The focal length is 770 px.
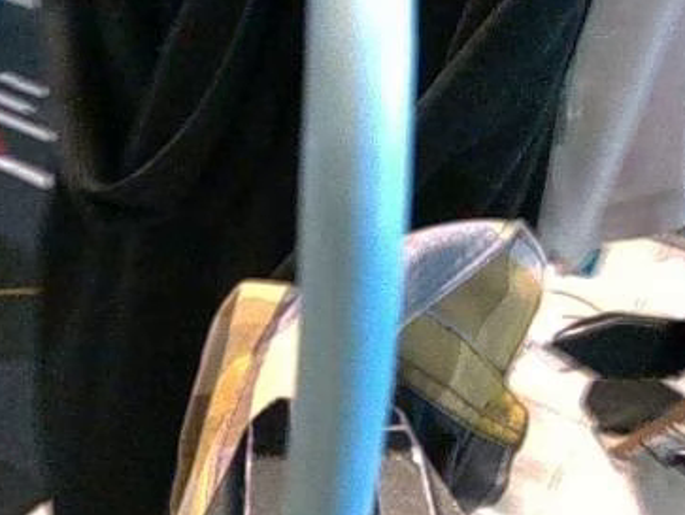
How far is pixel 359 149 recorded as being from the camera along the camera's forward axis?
2.16 inches

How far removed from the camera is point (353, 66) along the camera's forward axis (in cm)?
5.4

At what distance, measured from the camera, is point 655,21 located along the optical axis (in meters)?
0.516

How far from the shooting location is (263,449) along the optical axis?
0.271ft
